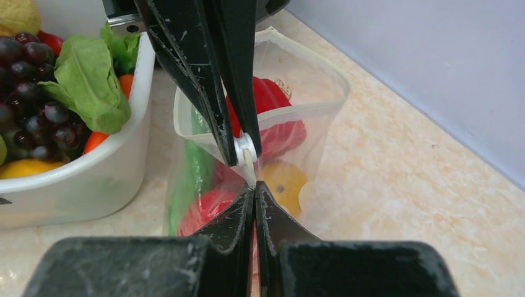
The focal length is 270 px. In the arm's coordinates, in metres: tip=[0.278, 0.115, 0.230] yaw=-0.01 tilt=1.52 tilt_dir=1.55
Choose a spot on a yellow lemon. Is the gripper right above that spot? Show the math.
Yellow lemon: pixel (24, 167)
Going straight down, the gripper lands at: (255, 187)
Error right in the image ≈ -0.234 m
Error up in the image ≈ 0.087 m
Image right, in the arm's axes = (cos(yaw), sin(yaw)) = (cos(-0.01), sin(-0.01)) = (1.000, -0.010)
Image up, in the arm's axes = (-sin(yaw), cos(yaw)) = (0.010, 1.000)
Move = error right × image right + error up × image up = -0.234 × (1.000, -0.010) + 0.087 × (0.010, 1.000) = (-0.233, 0.089) m
New position = tip + move = (0.278, 0.115) + (-0.233, 0.089) = (0.045, 0.204) m
Distance to move = √((-0.233)² + 0.089²) = 0.249 m
Lined up (within 0.02 m)? 0.249 ≥ 0.02, so no
